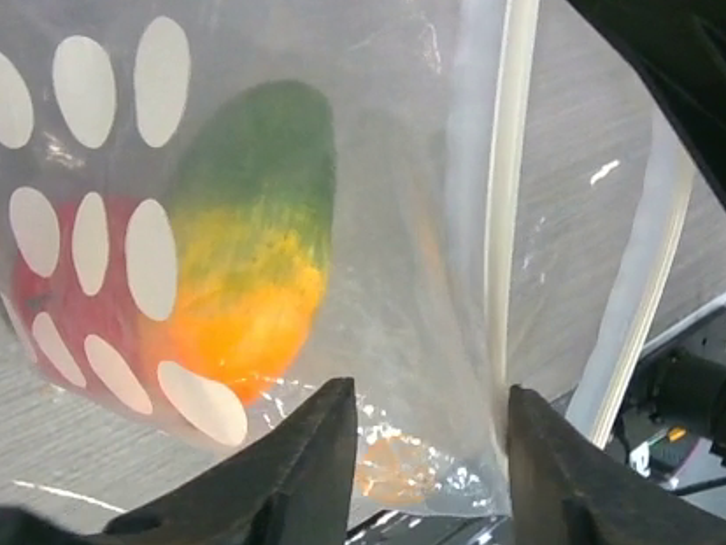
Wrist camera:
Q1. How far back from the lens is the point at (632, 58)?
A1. 16.2 cm

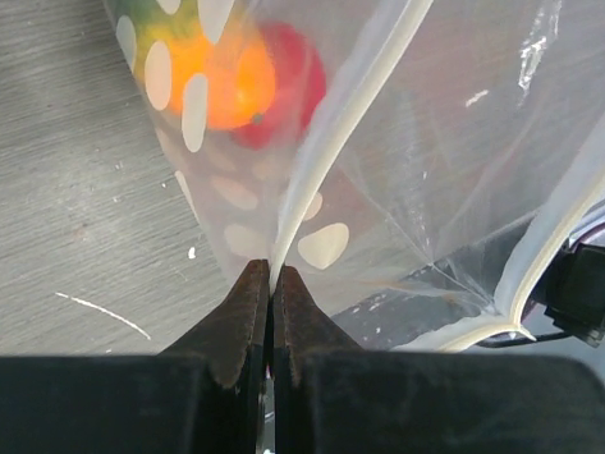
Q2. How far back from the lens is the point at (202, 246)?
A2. 37.6 cm

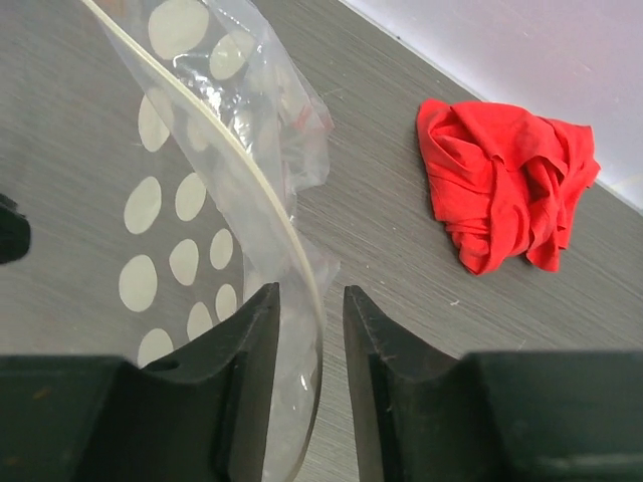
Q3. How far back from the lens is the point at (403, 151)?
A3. 46.6 cm

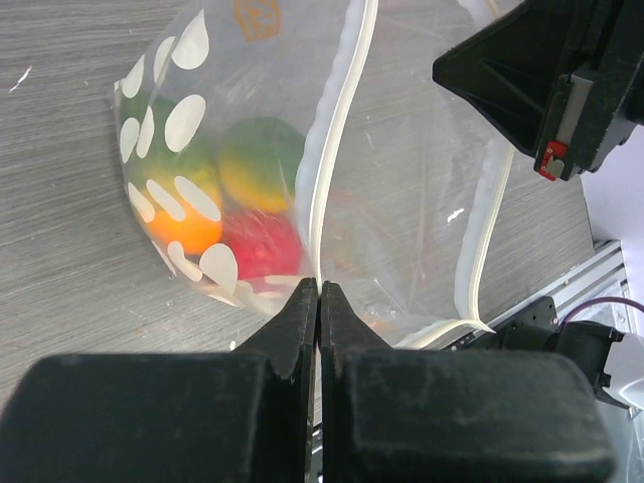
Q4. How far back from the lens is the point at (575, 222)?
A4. 61.4 cm

